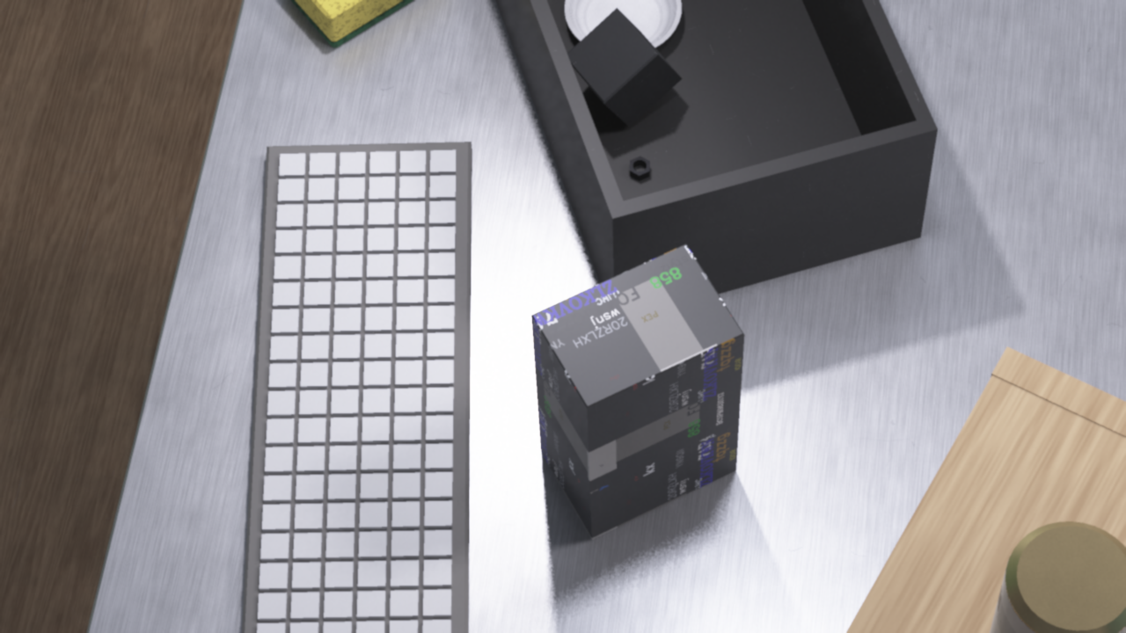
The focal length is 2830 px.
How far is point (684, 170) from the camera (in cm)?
178.9
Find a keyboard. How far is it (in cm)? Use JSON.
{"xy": [362, 392], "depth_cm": 170.1}
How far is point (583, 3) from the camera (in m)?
1.849
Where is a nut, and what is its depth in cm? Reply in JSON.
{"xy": [639, 163], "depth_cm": 178.9}
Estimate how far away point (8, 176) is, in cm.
270.1
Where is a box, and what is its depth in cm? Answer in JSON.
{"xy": [638, 389], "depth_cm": 153.5}
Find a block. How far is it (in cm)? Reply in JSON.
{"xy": [623, 68], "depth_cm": 176.3}
